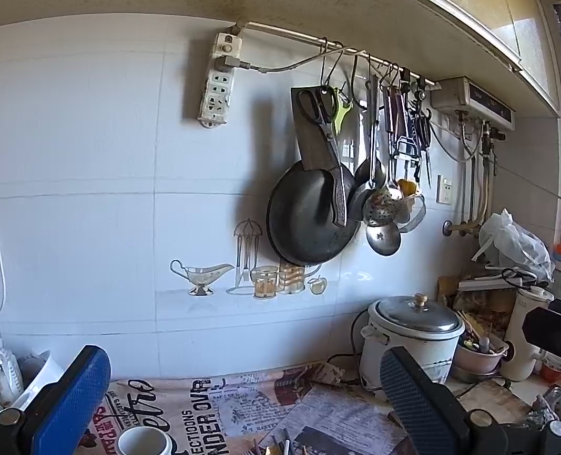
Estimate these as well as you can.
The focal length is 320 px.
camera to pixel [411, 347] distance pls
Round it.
The depth is 64 centimetres.
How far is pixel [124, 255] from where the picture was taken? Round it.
That's 58 centimetres.
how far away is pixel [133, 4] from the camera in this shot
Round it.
Pixel [133, 4] sits about 48 centimetres away.
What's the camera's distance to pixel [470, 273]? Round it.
I'd estimate 99 centimetres.
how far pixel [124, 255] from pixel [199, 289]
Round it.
Around 17 centimetres.
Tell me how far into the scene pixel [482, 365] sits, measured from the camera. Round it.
Its depth is about 72 centimetres.
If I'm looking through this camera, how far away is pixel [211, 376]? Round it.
It's about 68 centimetres away.
